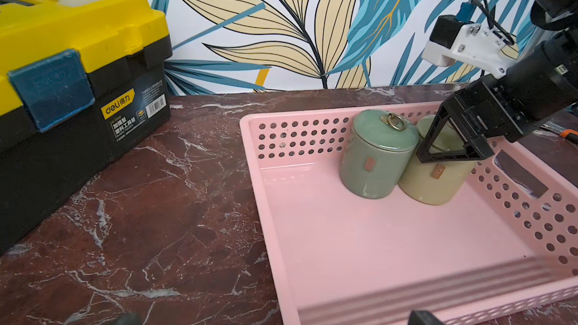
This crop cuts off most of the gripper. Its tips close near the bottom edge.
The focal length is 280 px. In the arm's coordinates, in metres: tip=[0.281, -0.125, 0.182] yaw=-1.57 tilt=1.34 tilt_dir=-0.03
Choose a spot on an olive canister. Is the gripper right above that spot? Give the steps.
Olive canister: pixel (432, 186)
Spot straight below the gripper: below the picture
Gap right in the picture ≈ 0.219 m
Gap up in the picture ≈ 0.216 m
Picture right, in the arm's axes = (cos(yaw), sin(yaw)) = (cos(-1.57), sin(-1.57)) = (0.001, -1.000)
Picture up, in the arm's axes = (-sin(yaw), cos(yaw)) = (1.000, 0.001)
Move = gap right · picture right + gap up · picture up = 0.219 · (0.001, -1.000) + 0.216 · (1.000, 0.001) = (0.216, -0.219) m
New position = tip + move = (0.281, -0.125) + (0.216, -0.219) = (0.497, -0.344) m
Length of the move = √(0.216² + (-0.219)²) = 0.308 m
Lined up (within 0.02 m)? 0.308 ≥ 0.02, so no
